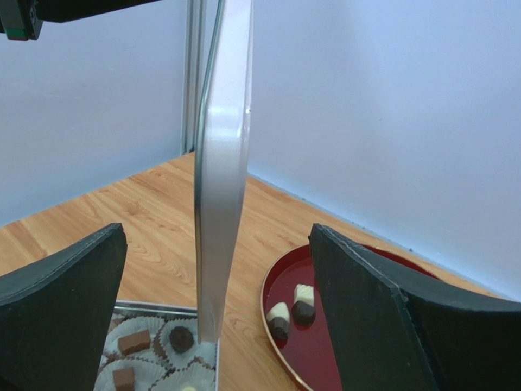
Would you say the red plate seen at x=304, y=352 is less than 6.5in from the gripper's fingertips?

no

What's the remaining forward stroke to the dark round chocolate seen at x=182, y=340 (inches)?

1.7in

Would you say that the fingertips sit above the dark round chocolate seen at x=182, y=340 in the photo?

yes

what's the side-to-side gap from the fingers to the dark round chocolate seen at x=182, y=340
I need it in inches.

left 1.7in

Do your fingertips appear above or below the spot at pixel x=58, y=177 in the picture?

below

